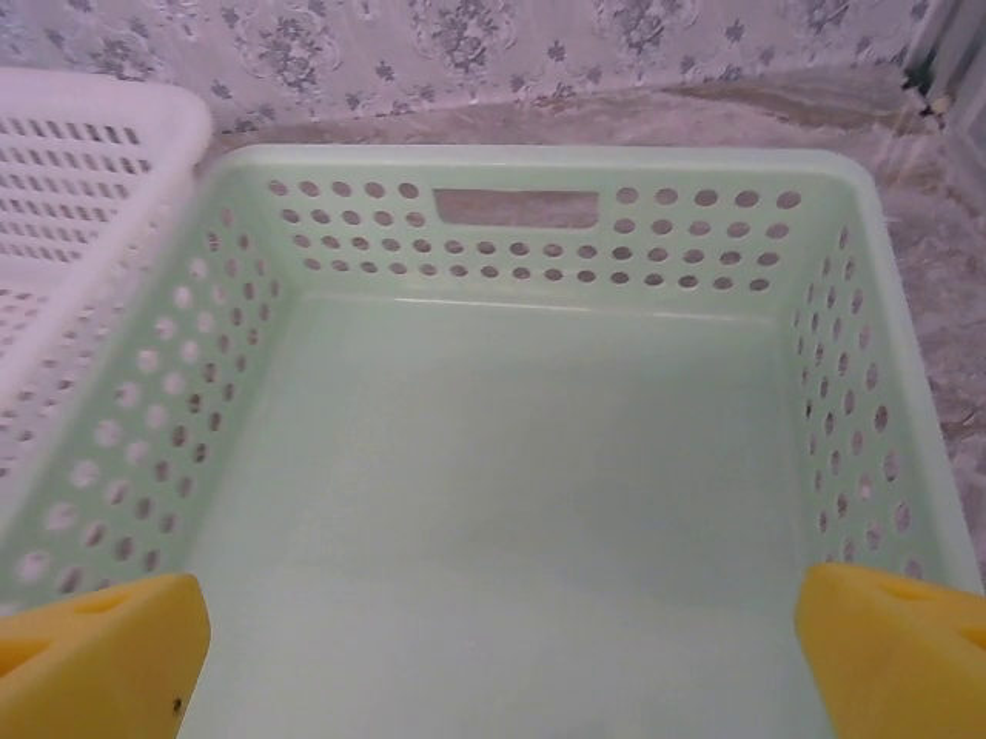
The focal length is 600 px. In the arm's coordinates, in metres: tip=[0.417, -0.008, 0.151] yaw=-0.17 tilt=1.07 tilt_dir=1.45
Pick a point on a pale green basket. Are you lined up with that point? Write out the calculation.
Pale green basket: pixel (487, 481)
Where the gripper would land if lowered straight down: (541, 706)
Gap right in the image: about -0.017 m
Gap up in the image: about 0.081 m
Image right, in the arm's axes = (cos(yaw), sin(yaw)) = (cos(-0.17), sin(-0.17)) = (0.986, -0.169)
Image up, in the arm's axes = (-sin(yaw), cos(yaw)) = (0.169, 0.986)
Move = gap right * image right + gap up * image up = -0.017 * (0.986, -0.169) + 0.081 * (0.169, 0.986) = (-0.003, 0.083) m
Goal = tip + move = (0.417, -0.008) + (-0.003, 0.083) = (0.414, 0.075) m
Length of the move = sqrt((-0.003)^2 + 0.083^2) = 0.083 m
Lined up (within 0.02 m)? 0.083 >= 0.02, so no
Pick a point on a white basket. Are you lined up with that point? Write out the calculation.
White basket: pixel (100, 153)
Where the gripper would land if lowered straight down: (541, 706)
Gap right in the image: about -0.184 m
Gap up in the image: about 0.216 m
Image right, in the arm's axes = (cos(yaw), sin(yaw)) = (cos(-0.17), sin(-0.17)) = (0.986, -0.169)
Image up, in the arm's axes = (-sin(yaw), cos(yaw)) = (0.169, 0.986)
Move = gap right * image right + gap up * image up = -0.184 * (0.986, -0.169) + 0.216 * (0.169, 0.986) = (-0.145, 0.244) m
Goal = tip + move = (0.417, -0.008) + (-0.145, 0.244) = (0.272, 0.236) m
Length of the move = sqrt((-0.145)^2 + 0.244^2) = 0.284 m
Lined up (within 0.02 m)? 0.284 >= 0.02, so no
